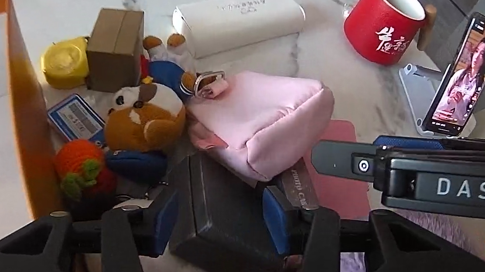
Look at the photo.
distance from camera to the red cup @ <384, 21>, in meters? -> That's 0.353 m.
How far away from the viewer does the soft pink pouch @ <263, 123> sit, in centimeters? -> I'd estimate 20.4 cm.
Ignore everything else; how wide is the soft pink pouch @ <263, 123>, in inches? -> Roughly 3.9 in.
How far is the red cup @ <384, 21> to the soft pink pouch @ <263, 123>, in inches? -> About 10.2 in.
